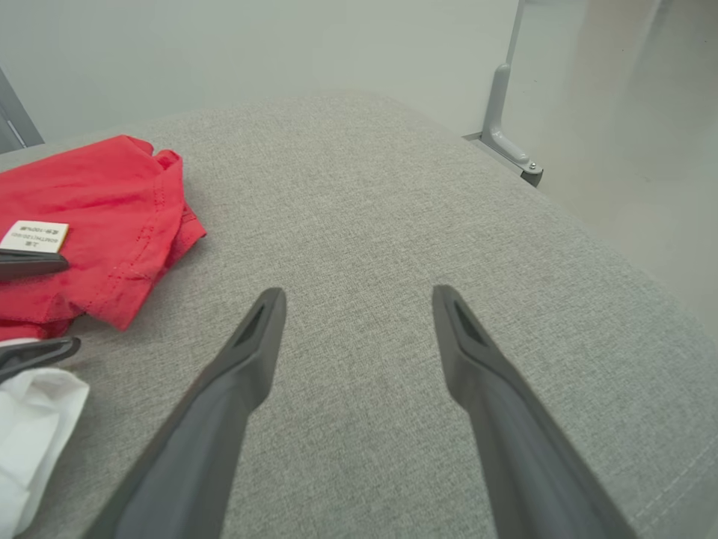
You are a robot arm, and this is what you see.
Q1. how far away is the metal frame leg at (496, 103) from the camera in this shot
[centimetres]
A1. 96.9 cm

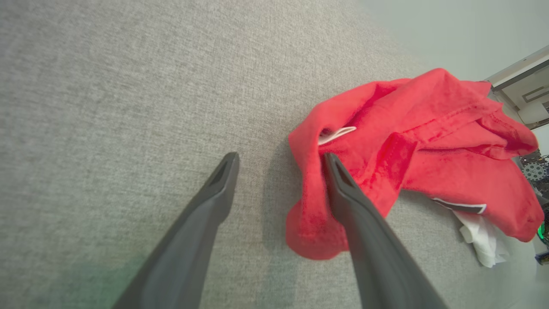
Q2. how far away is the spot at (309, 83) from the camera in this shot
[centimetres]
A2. 15.6 cm

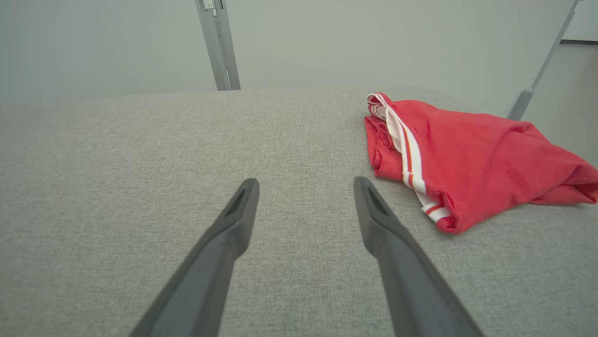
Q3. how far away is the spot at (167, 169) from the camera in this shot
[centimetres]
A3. 24.7 cm

